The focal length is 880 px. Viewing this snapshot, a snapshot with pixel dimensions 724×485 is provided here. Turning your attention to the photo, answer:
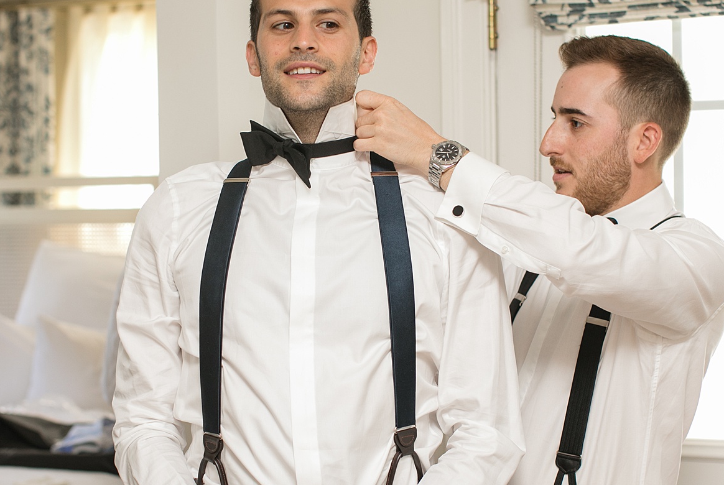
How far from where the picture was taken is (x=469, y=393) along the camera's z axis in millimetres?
1261

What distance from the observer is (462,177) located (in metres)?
1.30

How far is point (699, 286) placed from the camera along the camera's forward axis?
1.36m

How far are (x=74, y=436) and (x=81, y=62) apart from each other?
2.41 m

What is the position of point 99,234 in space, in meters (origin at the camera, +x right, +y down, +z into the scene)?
(-1.32, -0.04, 4.45)

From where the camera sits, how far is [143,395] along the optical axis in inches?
53.2

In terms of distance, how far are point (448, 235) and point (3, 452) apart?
212 cm

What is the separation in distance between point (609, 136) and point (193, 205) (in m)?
0.70

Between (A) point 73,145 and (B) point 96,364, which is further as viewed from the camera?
(A) point 73,145

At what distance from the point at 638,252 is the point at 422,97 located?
37.6 inches

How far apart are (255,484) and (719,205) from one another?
52.8 inches

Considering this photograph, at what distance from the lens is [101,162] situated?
15.2ft

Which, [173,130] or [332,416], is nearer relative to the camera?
[332,416]

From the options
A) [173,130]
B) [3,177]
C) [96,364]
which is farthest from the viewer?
[3,177]

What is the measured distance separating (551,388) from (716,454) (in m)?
0.78

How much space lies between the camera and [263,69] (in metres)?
1.38

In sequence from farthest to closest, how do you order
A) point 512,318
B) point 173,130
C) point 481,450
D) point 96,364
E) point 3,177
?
point 3,177 → point 96,364 → point 173,130 → point 512,318 → point 481,450

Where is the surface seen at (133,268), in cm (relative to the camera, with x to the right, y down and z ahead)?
(-36, 4, 139)

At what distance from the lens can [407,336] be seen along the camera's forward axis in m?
1.26

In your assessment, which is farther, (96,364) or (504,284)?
(96,364)

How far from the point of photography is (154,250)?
1369 mm

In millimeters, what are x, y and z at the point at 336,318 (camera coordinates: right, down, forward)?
(-38, 110, 1284)

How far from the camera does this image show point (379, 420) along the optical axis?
4.16 feet
